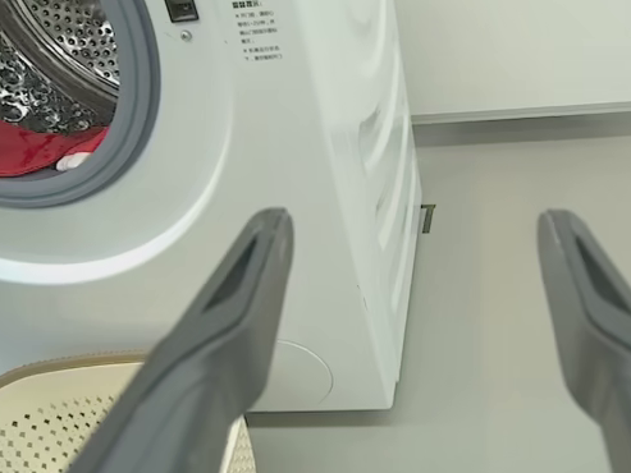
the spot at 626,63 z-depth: 101.6 centimetres
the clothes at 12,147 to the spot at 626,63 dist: 91.3 centimetres
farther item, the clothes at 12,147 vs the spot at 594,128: the spot at 594,128
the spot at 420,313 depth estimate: 85.0 centimetres
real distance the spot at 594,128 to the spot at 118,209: 93.8 centimetres
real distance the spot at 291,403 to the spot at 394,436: 11.9 centimetres
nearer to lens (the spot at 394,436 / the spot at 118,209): the spot at 118,209
